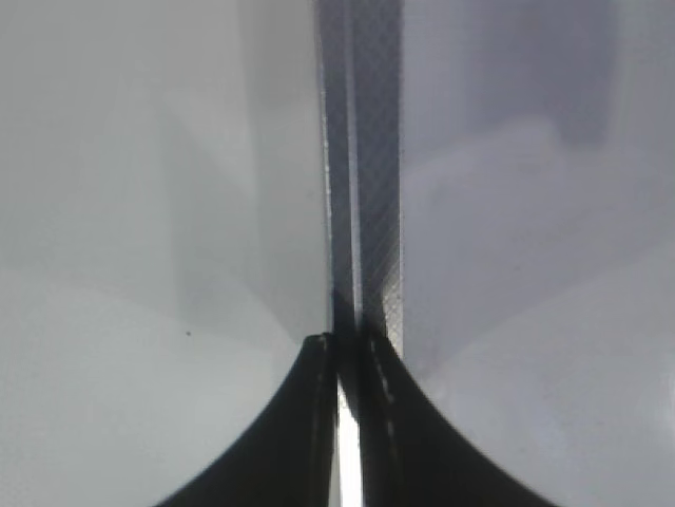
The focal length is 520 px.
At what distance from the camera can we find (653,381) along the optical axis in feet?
0.469

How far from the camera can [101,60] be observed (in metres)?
0.114

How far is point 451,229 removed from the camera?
0.126 meters

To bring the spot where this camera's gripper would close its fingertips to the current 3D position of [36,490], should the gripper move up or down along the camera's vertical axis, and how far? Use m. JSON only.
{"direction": "down", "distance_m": 0.034}

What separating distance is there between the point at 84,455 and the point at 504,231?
0.409 feet

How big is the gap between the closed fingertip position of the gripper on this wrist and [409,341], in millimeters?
21

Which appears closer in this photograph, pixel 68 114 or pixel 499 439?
pixel 68 114

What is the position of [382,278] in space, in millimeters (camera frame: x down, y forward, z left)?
(10, 118, -10)

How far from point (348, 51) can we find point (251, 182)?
37 mm

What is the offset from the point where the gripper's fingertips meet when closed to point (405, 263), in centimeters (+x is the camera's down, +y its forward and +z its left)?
(-2.9, 0.5, -1.4)

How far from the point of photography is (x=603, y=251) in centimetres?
13.2

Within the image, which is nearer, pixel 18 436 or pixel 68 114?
pixel 68 114

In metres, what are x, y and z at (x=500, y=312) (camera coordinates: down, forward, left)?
(0.020, 0.135, -0.042)

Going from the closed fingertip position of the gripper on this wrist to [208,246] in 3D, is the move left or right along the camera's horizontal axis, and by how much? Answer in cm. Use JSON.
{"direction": "left", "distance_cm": 3.4}

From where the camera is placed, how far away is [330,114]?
4.40 inches

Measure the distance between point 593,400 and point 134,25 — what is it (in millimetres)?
148

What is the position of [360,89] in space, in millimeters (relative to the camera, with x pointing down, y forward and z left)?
(-31, 109, -5)

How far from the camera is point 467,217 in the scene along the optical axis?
4.97 inches

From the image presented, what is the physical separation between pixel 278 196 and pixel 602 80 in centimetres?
8.0

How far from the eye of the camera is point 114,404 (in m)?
0.136

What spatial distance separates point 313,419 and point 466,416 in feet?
0.244

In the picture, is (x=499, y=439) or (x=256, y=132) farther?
(x=499, y=439)

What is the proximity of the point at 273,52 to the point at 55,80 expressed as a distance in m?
0.048

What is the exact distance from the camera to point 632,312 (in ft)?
0.449

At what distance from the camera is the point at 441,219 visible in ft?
0.406
